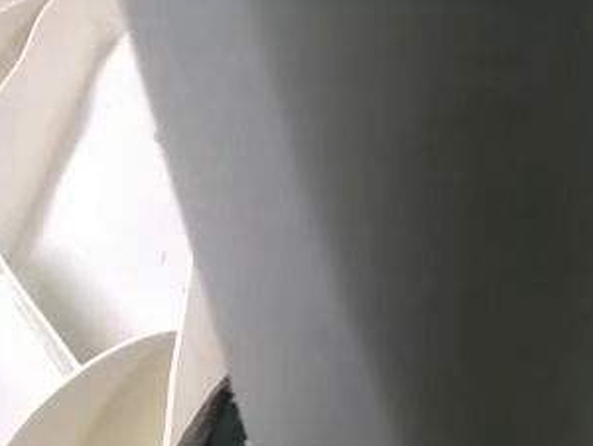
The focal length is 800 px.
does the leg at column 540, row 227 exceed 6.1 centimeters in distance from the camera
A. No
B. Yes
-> A.
